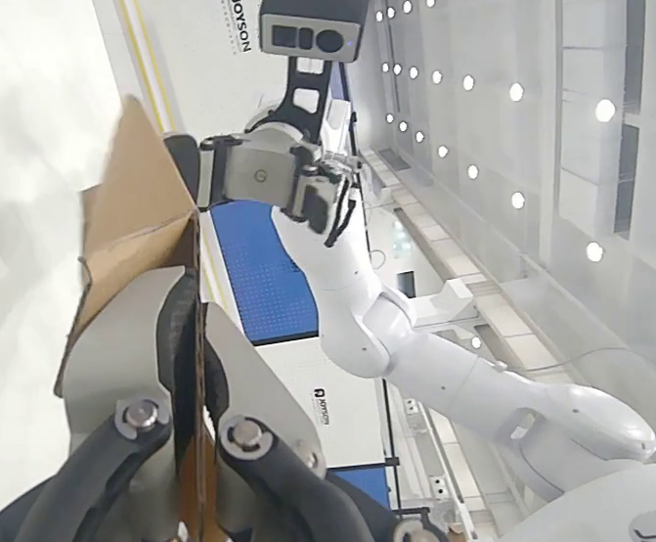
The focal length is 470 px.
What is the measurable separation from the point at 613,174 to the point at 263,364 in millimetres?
5656

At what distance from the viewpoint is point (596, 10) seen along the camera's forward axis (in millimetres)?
4790

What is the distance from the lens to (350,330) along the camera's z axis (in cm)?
58.8

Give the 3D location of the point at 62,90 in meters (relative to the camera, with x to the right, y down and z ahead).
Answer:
(-0.270, -0.192, 0.448)

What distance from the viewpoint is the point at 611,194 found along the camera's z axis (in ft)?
16.803

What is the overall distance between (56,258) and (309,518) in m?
0.397

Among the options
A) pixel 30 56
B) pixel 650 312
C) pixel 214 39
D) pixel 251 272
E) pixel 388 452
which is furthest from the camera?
pixel 650 312

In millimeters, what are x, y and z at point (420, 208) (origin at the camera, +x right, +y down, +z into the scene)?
(1290, -879, 7375)

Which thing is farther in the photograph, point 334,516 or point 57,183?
point 57,183

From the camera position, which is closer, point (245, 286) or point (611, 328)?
point (245, 286)

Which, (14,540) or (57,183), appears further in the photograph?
(57,183)

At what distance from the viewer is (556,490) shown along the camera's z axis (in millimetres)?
601

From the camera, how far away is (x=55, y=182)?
0.404 meters

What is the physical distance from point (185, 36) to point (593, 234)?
441.0 centimetres

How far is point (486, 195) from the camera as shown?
267.21 inches

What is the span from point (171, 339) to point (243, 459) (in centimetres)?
3.7

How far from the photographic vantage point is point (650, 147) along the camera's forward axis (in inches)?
179.30

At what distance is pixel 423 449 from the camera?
4.985 m

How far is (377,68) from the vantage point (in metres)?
7.291

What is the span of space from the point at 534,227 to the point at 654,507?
6195 millimetres

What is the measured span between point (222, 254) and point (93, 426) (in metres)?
3.290

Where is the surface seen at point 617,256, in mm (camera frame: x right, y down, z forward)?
(2675, -118, 5139)

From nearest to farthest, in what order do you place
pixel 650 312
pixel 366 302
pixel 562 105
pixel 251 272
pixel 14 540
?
pixel 14 540, pixel 366 302, pixel 251 272, pixel 650 312, pixel 562 105
